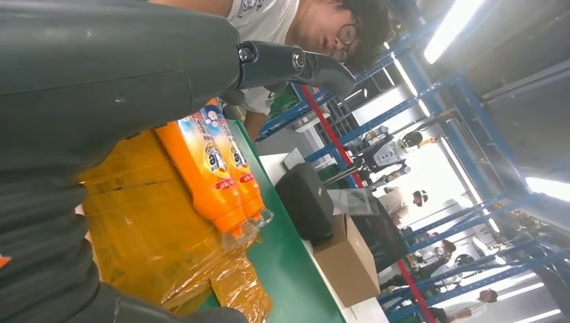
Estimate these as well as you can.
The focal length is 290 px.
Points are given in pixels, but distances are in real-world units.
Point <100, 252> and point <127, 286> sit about 0.045 metres from each other.
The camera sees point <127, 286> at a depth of 0.303 metres.
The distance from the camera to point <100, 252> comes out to 0.295 metres.
